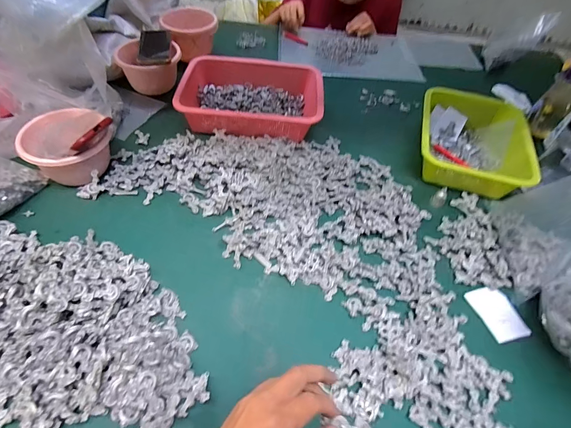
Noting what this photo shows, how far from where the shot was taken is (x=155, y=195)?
0.571 metres

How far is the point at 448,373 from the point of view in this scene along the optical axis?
1.410ft

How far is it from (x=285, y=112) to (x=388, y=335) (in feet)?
1.687

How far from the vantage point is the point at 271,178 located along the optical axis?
1.931ft

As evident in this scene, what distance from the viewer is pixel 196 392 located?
37.2 cm

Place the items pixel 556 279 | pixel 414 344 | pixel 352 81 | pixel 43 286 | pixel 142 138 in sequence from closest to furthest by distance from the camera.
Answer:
1. pixel 43 286
2. pixel 414 344
3. pixel 556 279
4. pixel 142 138
5. pixel 352 81

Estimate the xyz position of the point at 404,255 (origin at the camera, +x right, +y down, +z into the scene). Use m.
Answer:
(0.187, 0.067, 0.545)

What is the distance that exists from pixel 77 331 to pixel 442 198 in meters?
0.616

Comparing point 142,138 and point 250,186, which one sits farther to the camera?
point 142,138

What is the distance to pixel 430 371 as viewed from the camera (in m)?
0.424

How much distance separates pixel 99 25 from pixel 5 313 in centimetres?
66.2

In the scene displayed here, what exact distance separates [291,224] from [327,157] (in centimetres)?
19.7

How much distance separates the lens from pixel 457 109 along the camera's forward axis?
0.786 metres

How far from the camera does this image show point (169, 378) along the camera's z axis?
14.70 inches

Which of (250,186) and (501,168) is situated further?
(501,168)

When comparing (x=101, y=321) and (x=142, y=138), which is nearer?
(x=101, y=321)

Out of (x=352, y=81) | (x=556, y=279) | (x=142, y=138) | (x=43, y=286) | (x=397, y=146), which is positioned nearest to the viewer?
(x=43, y=286)

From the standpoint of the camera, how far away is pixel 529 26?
0.977 metres

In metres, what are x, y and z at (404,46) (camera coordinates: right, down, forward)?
(0.373, -0.533, 1.084)

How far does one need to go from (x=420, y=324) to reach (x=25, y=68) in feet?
2.769

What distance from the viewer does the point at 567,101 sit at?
79.1cm

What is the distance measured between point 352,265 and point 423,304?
0.361 feet

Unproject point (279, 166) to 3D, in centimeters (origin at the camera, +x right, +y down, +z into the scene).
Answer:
(-1.4, -8.8, 60.7)
